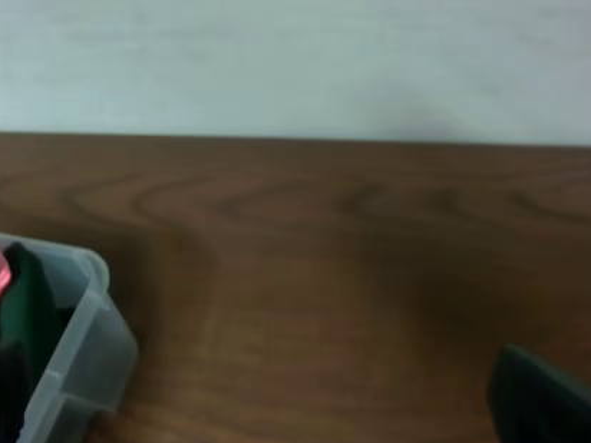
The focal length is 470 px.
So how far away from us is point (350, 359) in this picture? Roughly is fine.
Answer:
413 mm
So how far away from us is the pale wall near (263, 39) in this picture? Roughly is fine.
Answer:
467 mm
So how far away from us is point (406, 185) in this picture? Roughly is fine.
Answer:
511 mm
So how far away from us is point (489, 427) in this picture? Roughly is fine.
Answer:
376 mm
